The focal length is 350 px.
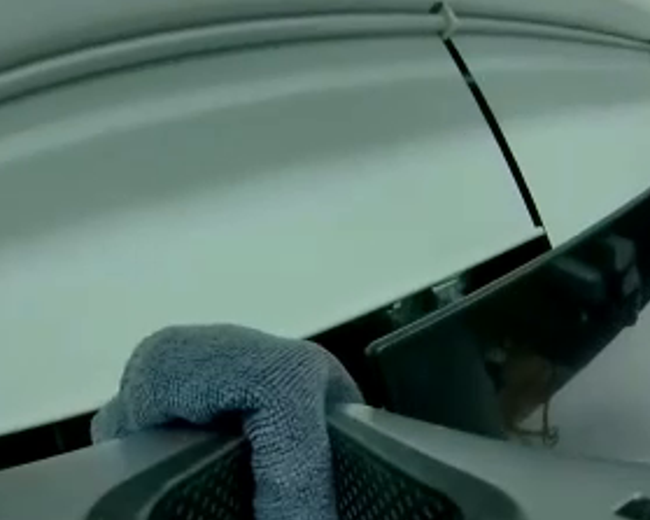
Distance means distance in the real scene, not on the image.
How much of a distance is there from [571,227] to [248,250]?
78.9 cm

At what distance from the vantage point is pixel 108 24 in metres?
0.458

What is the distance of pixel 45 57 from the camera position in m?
0.441

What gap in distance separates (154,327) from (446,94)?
0.760 metres

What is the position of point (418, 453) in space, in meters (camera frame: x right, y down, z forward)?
(0.021, 0.043, 0.073)

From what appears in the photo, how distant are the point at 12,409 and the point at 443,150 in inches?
35.27

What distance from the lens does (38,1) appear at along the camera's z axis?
0.347 metres

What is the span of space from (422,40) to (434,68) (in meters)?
0.086

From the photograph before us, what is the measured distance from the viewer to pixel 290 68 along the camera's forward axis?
625mm

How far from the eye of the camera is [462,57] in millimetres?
793

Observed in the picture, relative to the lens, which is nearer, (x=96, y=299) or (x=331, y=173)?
(x=96, y=299)

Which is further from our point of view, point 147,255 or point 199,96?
point 199,96

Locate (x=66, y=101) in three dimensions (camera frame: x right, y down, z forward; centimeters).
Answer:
(-44.3, -27.2, 47.7)

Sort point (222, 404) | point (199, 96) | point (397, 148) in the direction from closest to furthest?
point (222, 404)
point (199, 96)
point (397, 148)

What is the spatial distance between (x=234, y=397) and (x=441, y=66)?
890 mm

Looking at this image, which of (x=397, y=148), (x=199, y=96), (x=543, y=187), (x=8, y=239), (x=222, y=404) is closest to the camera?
(x=222, y=404)

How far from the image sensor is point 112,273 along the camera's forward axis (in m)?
0.468

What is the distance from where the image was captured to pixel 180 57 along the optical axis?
0.556m

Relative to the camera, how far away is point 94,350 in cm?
44.1

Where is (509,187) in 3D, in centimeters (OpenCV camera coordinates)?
(41.7, -15.7, 75.0)

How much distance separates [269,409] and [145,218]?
50.0 cm

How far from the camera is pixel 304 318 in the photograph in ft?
1.812
